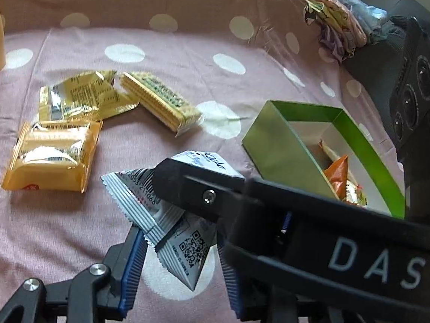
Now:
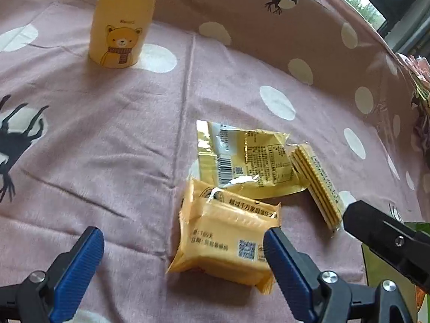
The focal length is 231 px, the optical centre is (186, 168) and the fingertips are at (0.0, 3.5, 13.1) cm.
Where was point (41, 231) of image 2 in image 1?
out of view
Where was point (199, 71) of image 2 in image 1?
[49, 54]
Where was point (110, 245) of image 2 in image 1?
out of view
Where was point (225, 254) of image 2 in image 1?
[37, 161]
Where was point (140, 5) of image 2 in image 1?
out of view
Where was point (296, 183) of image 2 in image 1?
[127, 103]
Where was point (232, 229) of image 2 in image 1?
[45, 144]
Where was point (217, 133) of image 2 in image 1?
[51, 90]
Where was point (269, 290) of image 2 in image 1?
[86, 187]
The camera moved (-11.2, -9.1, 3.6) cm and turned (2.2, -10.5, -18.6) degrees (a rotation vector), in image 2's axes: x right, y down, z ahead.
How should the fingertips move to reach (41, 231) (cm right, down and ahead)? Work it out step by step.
Match in image 1: out of view, so can't triangulate
Depth ~ 13.3 cm
Right of the camera ~ -10.1 cm
Down from the camera ~ 4.4 cm
From the fingertips = (right, down, depth) - fingertips = (-10.1, 4.4, 13.3) - (0.0, 3.5, 13.1) = (-10.1, 0.9, 0.2) cm
Between the fingers? no
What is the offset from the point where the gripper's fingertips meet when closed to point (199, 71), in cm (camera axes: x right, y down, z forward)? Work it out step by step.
Match in image 1: (49, 54)
Lens distortion: too large to triangulate
Depth ~ 28.3 cm
Right of the camera ~ 1.7 cm
Down from the camera ~ -12.7 cm
From the fingertips = (right, down, depth) - fingertips = (1.7, -12.7, 28.3) - (0.0, 3.5, 13.1) = (1.7, -16.2, 15.2) cm
Between the fingers? no
